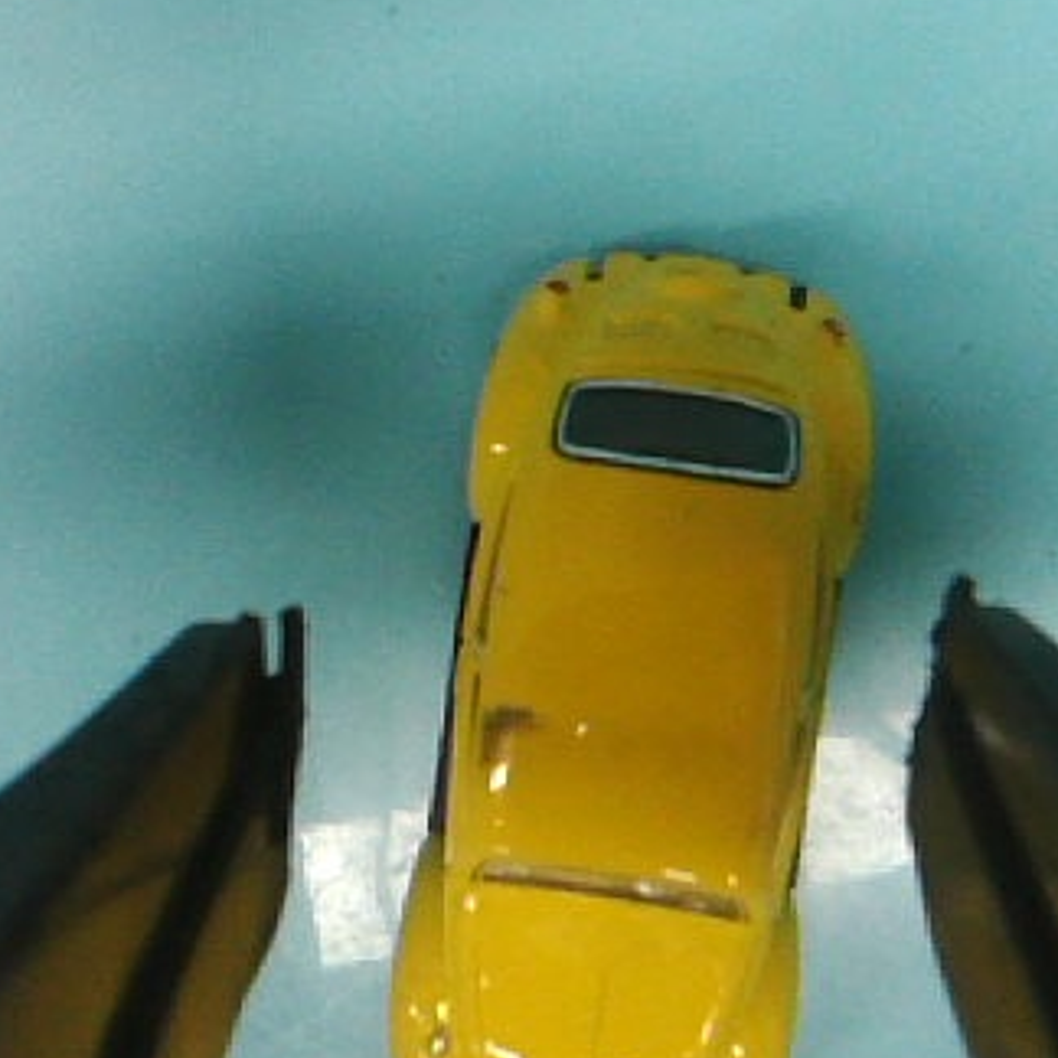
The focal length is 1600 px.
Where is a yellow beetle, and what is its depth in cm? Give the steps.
Position in the image: (671, 442)
Opposite edges: (455, 670), (817, 724)
Apparent size = sqrt((817 - 455)^2 + (724 - 670)^2) = 366 px
Real size ≈ 3.8 cm
Depth = focal length * real size / apparent size = 1600 * 3.8 / 366 = 16.6 cm
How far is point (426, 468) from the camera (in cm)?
20.3
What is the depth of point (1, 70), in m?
0.205
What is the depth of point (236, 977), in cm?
11.0
